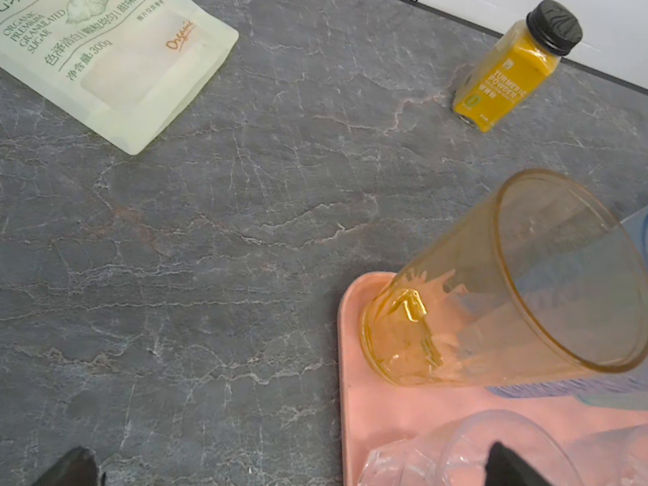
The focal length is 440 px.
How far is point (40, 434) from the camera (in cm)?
21.6
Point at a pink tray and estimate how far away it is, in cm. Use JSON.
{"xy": [386, 412], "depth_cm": 27.6}
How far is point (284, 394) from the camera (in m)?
0.263
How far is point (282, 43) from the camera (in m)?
0.382
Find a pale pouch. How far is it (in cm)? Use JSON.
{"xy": [49, 0], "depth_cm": 30.2}
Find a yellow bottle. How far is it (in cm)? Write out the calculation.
Pixel: (540, 39)
Endpoints: (494, 46), (538, 85)
Span in pixels = √((538 − 494)² + (85 − 46)²) = 59 px
Physical span ≈ 4.7 cm
Depth = focal length × physical span ÷ span in pixels = 440 × 4.7 ÷ 59 = 35.1 cm
